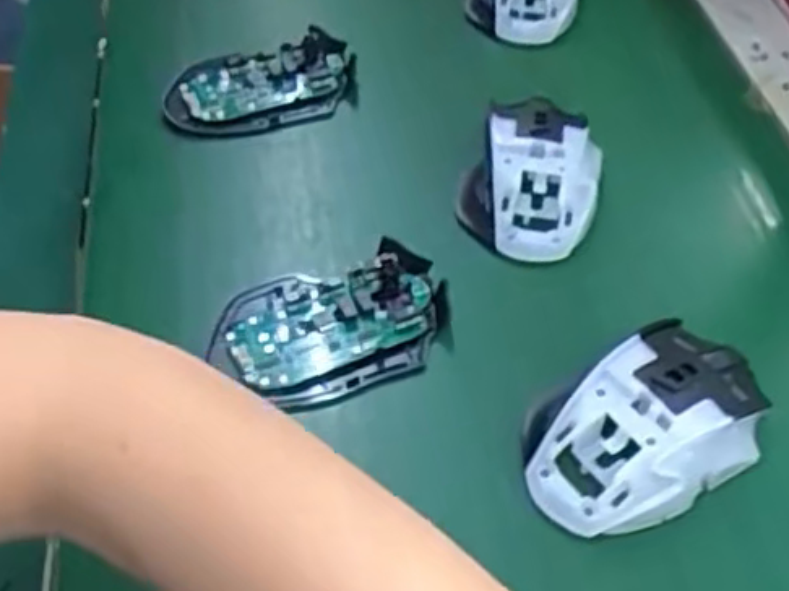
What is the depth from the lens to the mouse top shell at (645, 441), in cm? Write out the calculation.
Edges: (535, 506), (747, 361)
True span across the view ≈ 10.8 cm
Span in the image = √((747 - 535)² + (506 - 361)²) = 257 px
Focal length ≈ 960 px
Distance from the camera = focal length · true span / span in the image = 960 · 10.8 / 257 = 40.3 cm
